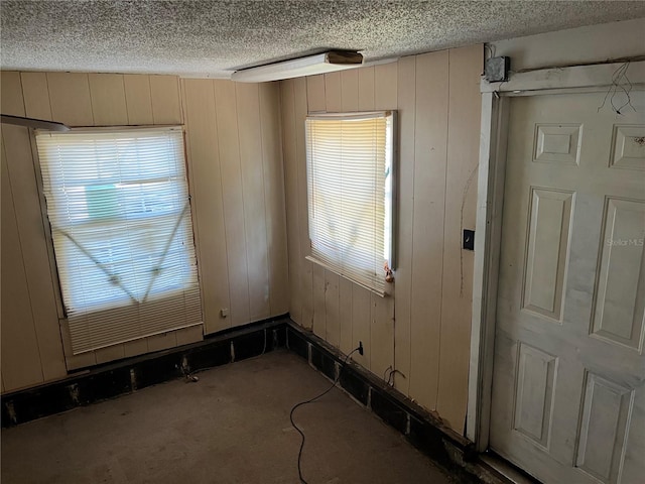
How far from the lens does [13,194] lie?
3.11 metres

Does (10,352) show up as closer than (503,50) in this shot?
No

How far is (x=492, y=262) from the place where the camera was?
2.43 m

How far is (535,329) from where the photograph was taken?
2.32 metres

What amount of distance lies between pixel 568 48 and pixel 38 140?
121 inches

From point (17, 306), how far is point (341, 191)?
7.66ft

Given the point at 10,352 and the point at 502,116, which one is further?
the point at 10,352

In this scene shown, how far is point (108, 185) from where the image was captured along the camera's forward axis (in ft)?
11.1

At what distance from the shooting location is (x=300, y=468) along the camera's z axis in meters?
2.88

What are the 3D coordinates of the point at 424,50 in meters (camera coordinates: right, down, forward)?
(0.53, -0.99, 2.48)

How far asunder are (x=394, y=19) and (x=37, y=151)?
2634 mm

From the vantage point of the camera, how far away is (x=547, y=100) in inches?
82.4

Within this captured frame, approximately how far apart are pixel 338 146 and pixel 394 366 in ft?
5.07

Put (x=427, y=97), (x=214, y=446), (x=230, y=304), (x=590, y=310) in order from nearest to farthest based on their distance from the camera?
(x=590, y=310) < (x=427, y=97) < (x=214, y=446) < (x=230, y=304)

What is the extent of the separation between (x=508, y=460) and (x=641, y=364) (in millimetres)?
1006

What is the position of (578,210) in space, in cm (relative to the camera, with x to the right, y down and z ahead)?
(109, -13, 204)

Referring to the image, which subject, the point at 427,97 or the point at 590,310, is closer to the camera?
the point at 590,310

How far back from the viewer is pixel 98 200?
3377 millimetres

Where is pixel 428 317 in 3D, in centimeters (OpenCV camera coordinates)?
(64, 45, 288)

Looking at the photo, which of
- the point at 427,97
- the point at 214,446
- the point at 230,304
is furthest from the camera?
the point at 230,304

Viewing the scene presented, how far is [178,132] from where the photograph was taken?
3586 millimetres

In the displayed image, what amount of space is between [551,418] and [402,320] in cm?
103

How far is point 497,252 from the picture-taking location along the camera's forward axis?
2.41 m
